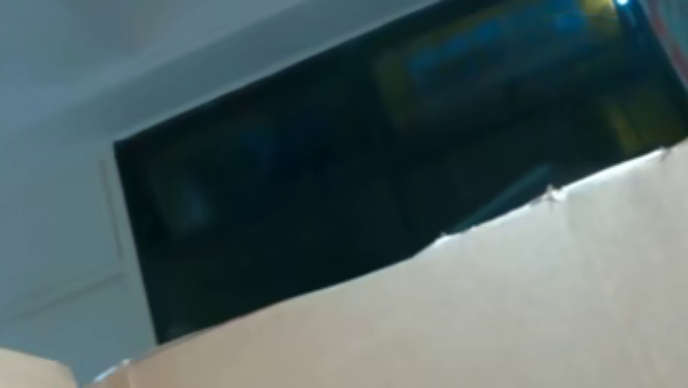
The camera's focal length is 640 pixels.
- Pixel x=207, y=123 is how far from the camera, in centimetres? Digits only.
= 309.8
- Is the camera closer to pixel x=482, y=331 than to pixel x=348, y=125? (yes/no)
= yes
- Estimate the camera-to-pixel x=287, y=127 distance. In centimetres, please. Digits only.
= 297.9
